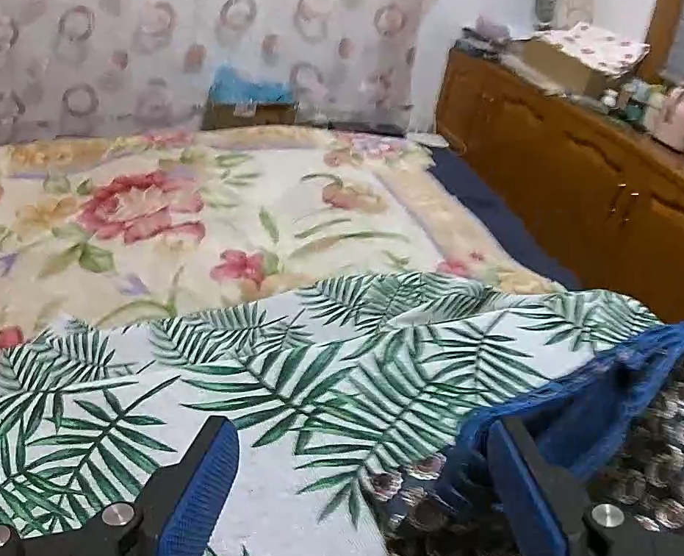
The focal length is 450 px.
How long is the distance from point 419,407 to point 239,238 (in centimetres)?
63.5

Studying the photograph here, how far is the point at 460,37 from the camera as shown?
1.829 meters

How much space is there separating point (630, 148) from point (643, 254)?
323mm

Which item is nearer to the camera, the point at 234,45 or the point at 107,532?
the point at 107,532

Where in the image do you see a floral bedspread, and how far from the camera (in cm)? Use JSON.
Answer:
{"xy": [153, 216], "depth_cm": 80.0}

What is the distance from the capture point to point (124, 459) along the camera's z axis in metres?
0.160

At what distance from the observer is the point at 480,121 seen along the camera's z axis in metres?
1.772

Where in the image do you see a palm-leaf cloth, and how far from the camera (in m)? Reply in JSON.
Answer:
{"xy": [198, 378], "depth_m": 0.200}

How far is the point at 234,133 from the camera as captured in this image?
3.781 ft

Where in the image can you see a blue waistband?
(616, 385)

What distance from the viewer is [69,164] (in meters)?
0.902

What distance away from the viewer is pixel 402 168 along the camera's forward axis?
1.137 metres

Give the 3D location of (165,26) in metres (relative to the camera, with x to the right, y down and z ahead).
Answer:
(-0.676, -0.964, 1.434)

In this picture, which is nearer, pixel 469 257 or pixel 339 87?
pixel 469 257

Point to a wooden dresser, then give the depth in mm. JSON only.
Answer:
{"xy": [631, 187], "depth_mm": 1138}

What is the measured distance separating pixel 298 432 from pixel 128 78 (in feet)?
5.796

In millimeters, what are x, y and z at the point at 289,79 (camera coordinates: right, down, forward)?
(-220, -817, 1730)

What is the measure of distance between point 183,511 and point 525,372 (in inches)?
8.08

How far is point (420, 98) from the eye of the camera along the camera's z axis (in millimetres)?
1964

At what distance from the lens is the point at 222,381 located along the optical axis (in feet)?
0.659

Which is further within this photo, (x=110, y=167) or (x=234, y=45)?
(x=234, y=45)
